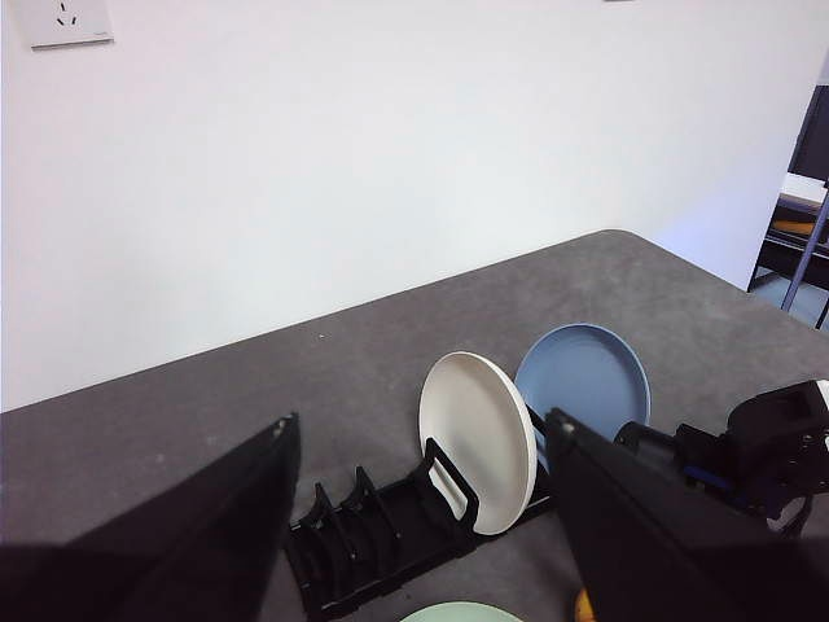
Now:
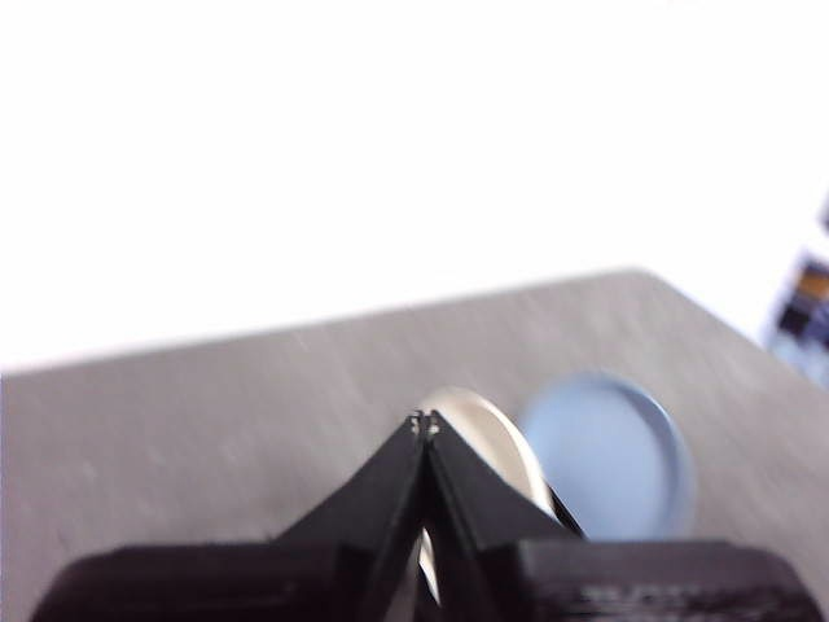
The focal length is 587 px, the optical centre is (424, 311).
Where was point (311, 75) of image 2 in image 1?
[297, 99]
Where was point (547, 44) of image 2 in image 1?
[500, 41]
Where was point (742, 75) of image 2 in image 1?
[686, 40]
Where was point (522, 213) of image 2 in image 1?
[500, 193]
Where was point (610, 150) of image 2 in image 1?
[573, 126]
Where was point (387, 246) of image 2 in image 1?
[383, 239]
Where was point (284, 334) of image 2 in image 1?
[302, 328]
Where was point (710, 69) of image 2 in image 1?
[654, 39]
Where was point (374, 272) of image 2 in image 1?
[375, 263]
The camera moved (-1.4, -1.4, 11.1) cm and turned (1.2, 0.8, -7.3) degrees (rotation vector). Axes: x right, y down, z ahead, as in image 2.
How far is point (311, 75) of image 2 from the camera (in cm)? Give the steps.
In image 1: (297, 99)
Lens distortion: small
Corrected for the turn = (297, 99) rotated by (-1.2, -0.8, 7.3) degrees = (317, 97)
Disparity in y = 97 - 75 = 22 px
Pixels from centre = 97 - 311 = -214 px
Depth = (focal length · move down - pixels from centre · move ahead) / disparity = (587 · (-1.4) - (-214) · 11.1) / 22 = (-821.8 - (-2375.4)) / 22 = 1553.6 / 22 = 70.6 cm
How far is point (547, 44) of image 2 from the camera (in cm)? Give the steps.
In image 1: (500, 41)
Lens distortion: small
Corrected for the turn = (500, 41) rotated by (-1.2, -0.8, 7.3) degrees = (524, 67)
Disparity in x = 524 - 547 = -23 px
Pixels from centre = 524 - 424 = 100 px
Depth = (focal length · move right - pixels from centre · move ahead) / disparity = (587 · (-1.4) - 100 · 11.1) / (-23) = (-821.8 - 1110) / (-23) = -1931.8 / (-23) = 84.0 cm
